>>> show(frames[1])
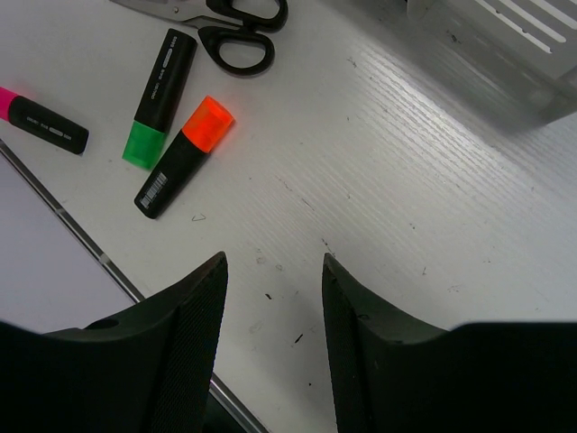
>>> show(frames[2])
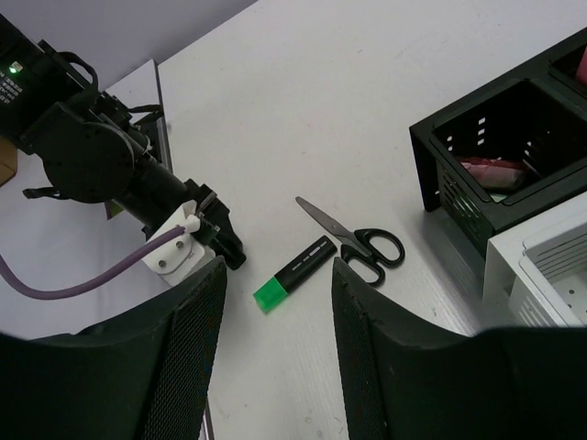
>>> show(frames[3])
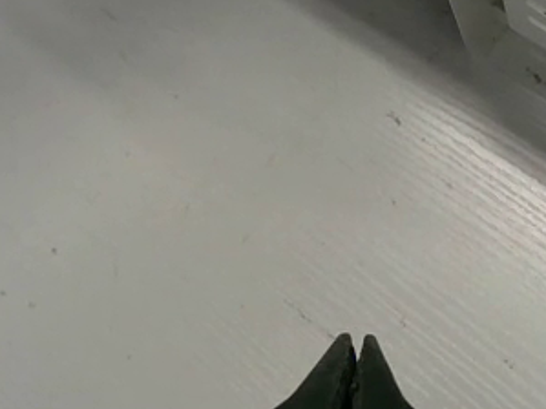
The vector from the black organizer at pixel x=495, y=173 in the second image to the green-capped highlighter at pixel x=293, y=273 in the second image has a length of 21.5 cm.
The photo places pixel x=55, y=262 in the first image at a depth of 32.6 cm.
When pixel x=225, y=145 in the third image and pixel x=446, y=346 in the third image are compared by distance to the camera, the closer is pixel x=446, y=346 in the third image.
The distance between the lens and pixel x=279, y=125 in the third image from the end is 25.3 cm.
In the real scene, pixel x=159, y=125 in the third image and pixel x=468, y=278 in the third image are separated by 16.5 cm, point to point.
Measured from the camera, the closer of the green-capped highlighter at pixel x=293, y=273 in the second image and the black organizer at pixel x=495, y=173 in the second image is the black organizer.
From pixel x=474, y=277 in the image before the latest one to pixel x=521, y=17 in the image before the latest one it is 35.5 cm.
